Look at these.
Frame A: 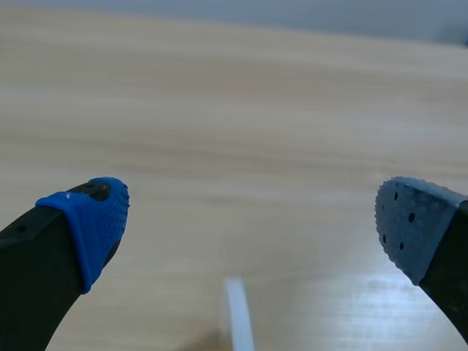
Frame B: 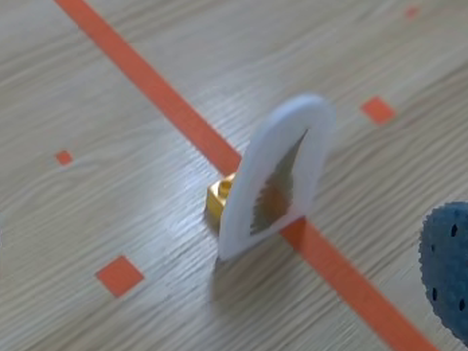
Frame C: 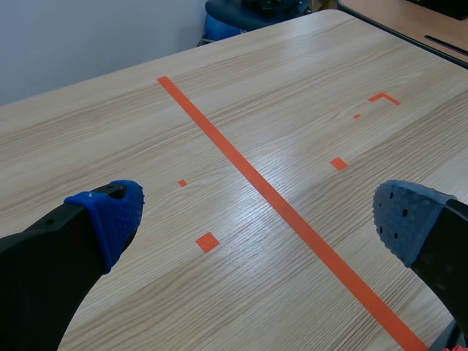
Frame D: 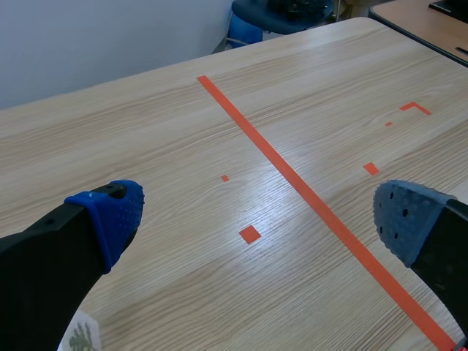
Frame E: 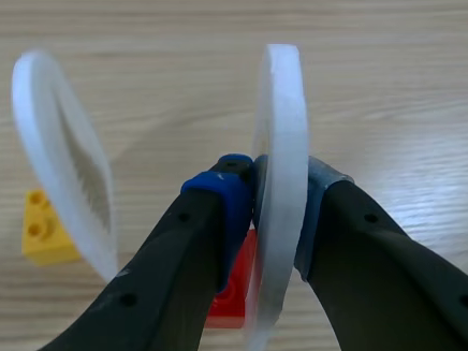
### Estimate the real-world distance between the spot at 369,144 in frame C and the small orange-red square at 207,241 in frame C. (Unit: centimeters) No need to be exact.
28 cm.

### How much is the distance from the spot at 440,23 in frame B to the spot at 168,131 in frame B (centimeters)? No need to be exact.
25 cm.

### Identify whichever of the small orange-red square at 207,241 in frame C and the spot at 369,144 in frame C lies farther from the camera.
The spot at 369,144 in frame C.

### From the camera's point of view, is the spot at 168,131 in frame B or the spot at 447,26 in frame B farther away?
The spot at 447,26 in frame B.

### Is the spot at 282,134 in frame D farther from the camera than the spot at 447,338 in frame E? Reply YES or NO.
YES.

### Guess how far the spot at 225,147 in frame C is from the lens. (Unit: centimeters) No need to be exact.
41 cm.

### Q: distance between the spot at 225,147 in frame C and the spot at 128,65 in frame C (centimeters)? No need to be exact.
115 cm.

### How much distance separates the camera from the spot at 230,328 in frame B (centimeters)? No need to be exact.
28 cm.

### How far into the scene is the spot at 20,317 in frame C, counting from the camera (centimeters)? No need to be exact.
6 cm.

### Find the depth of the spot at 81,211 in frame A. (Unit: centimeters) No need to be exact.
9 cm.

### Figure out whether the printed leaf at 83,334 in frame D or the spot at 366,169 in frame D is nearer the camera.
The printed leaf at 83,334 in frame D.

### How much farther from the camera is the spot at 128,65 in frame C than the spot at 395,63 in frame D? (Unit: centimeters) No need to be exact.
71 cm.

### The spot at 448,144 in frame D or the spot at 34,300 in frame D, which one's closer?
The spot at 34,300 in frame D.

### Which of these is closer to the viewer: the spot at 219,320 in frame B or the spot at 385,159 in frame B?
The spot at 219,320 in frame B.

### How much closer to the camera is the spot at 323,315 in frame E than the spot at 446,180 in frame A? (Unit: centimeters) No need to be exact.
11 cm.

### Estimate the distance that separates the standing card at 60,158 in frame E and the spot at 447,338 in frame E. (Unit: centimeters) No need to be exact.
12 cm.

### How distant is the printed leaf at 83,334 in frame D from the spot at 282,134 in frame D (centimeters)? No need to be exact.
36 cm.

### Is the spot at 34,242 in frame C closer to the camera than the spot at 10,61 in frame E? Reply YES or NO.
YES.

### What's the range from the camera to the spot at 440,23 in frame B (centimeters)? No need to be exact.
45 cm.

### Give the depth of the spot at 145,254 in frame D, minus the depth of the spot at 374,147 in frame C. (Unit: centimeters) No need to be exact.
-11 cm.

